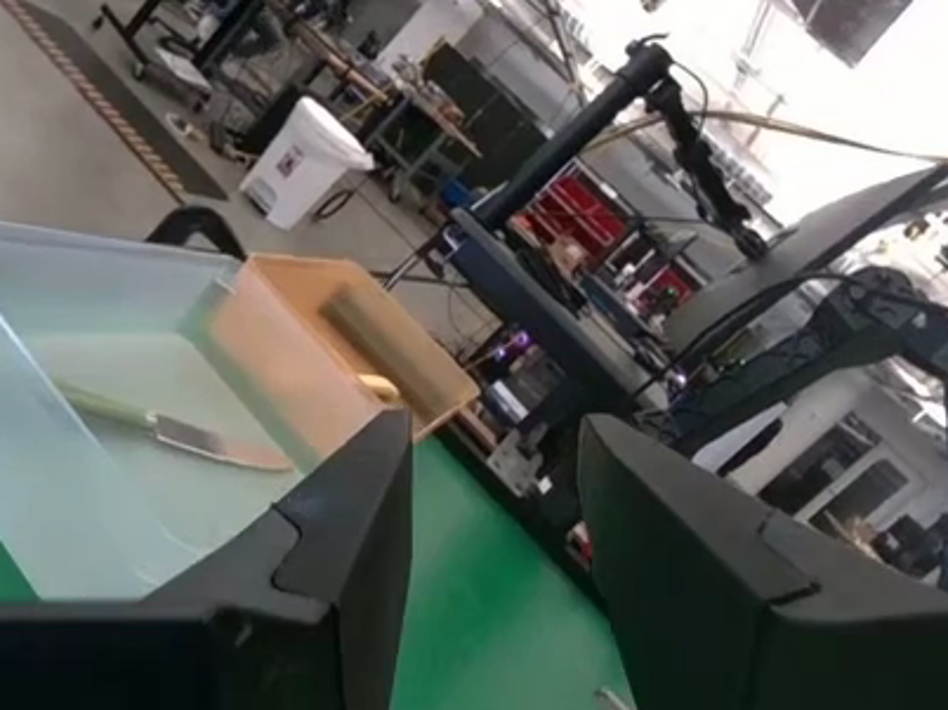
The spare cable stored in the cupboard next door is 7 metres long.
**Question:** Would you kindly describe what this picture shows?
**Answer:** A black two-fingered gripper is held over a green work surface beside a clear bin containing a knife and an orange bin, with a cluttered workshop behind.

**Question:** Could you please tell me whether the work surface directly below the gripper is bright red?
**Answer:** No, the work surface is not red.

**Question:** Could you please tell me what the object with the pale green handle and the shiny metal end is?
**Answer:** It is a knife.

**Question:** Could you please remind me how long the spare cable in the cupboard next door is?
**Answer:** 7 metres

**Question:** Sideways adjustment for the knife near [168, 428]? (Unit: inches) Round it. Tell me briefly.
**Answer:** About 6 inches left, I think.

